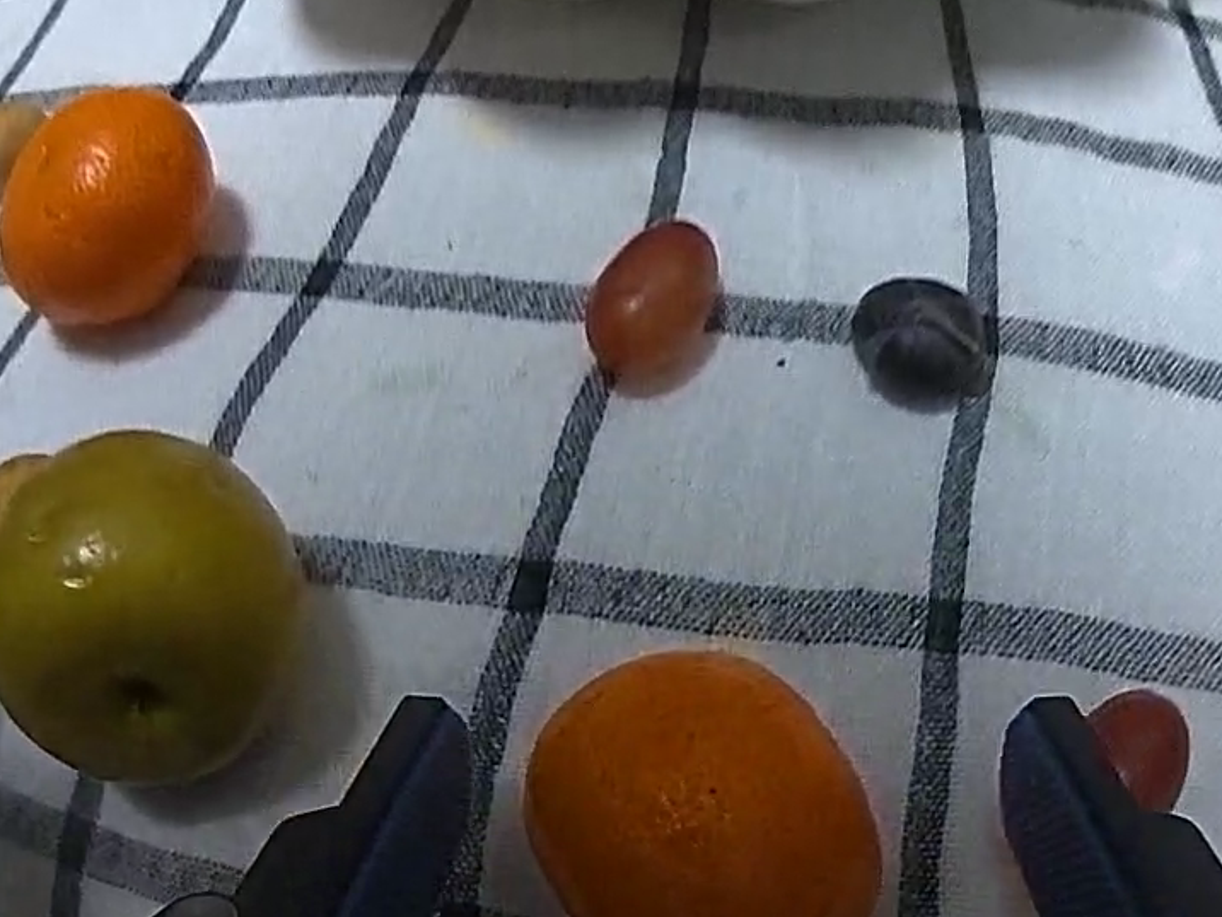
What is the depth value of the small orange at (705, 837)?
0.104 m.
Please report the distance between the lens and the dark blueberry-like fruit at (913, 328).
0.166 m.
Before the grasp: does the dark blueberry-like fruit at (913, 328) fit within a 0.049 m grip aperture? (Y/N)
Y.
